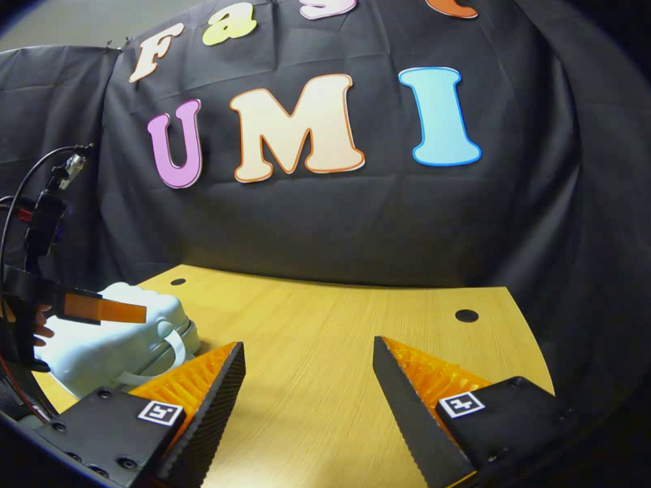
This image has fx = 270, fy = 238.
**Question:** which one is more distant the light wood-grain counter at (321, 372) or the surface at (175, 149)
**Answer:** surface at (175, 149)

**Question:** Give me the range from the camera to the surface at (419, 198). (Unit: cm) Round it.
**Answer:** 62

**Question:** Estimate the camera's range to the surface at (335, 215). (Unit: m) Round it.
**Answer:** 0.68

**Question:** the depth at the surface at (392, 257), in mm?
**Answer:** 676

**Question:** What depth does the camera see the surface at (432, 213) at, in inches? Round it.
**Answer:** 24

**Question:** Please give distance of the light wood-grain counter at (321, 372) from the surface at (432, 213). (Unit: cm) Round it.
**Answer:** 49

